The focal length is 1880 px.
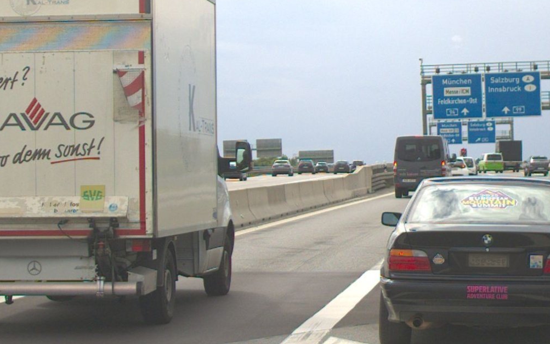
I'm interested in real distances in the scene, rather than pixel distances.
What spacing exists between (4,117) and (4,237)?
95 cm

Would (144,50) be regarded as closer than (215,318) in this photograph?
Yes

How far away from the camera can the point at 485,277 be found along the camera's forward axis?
44.7ft

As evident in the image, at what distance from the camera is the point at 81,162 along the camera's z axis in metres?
15.1

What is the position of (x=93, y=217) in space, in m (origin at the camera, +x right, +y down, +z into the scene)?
(-1.42, 0.36, 14.75)

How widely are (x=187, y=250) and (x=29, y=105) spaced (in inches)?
151

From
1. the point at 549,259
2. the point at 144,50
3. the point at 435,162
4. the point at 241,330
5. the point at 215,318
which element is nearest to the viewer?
the point at 549,259

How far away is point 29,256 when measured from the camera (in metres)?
15.1

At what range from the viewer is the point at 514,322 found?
44.1 feet

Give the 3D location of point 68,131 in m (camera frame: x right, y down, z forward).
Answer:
(-1.66, -0.32, 15.09)

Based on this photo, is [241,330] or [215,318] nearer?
[241,330]

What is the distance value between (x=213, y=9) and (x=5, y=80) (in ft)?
11.5

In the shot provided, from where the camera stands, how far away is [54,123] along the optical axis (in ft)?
49.1

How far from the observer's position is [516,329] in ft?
44.7

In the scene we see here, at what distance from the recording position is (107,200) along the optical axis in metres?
14.9

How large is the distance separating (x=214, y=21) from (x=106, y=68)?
337cm

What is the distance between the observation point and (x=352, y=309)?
731 inches

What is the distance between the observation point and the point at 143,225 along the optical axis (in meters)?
14.7

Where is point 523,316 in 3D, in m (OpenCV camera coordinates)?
(1.79, 1.03, 13.50)

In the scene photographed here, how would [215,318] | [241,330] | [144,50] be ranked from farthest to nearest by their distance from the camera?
[215,318] > [241,330] > [144,50]

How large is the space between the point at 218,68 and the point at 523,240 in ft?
17.8

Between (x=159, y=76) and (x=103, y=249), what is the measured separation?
61.5 inches

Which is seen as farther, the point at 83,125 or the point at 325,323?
the point at 325,323
